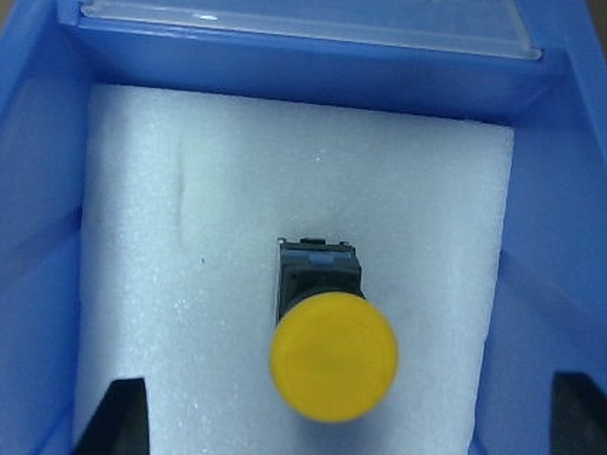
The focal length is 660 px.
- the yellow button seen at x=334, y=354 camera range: 19.2 cm.
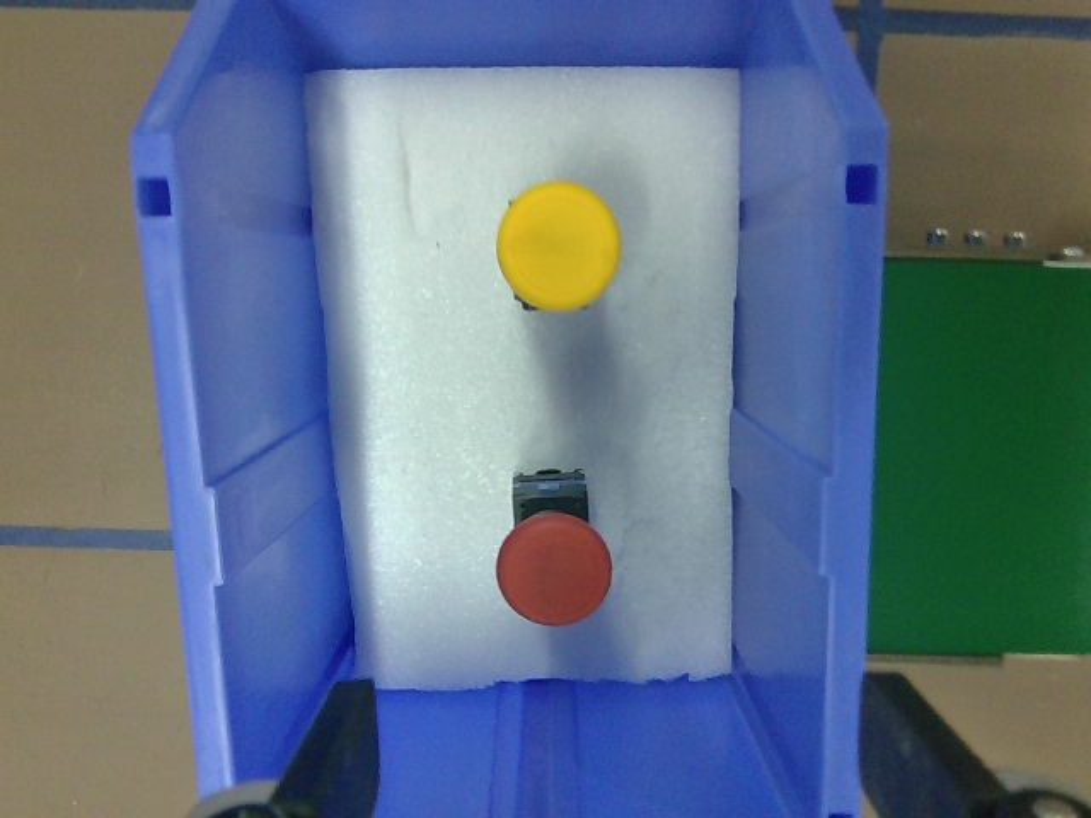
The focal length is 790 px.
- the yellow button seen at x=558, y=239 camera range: 24.3 cm.
